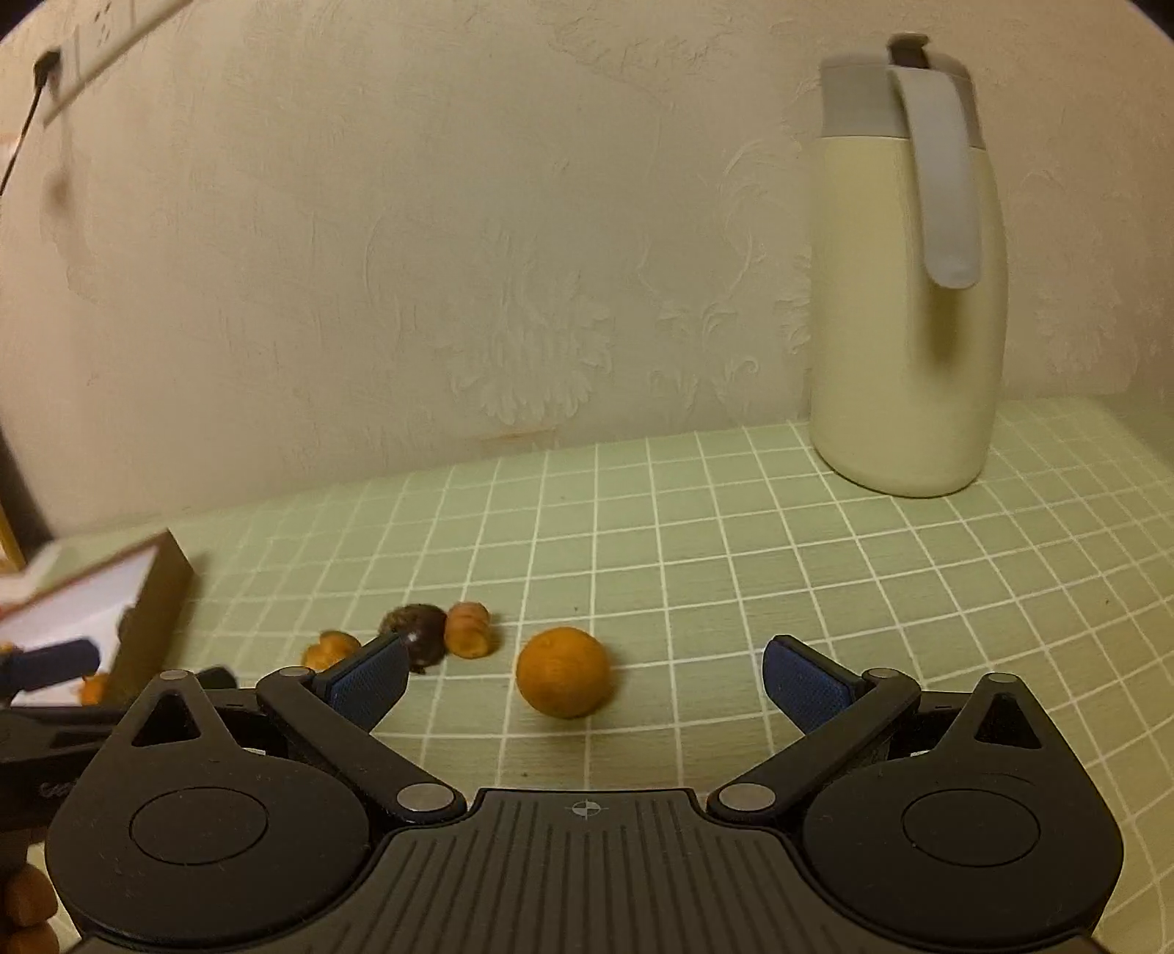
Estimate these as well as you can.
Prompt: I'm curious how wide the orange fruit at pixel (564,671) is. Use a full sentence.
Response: The width of the orange fruit at pixel (564,671) is 3.9 cm.

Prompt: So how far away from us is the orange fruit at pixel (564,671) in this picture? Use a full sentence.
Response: By my estimate, the orange fruit at pixel (564,671) is 21.4 cm from the camera.

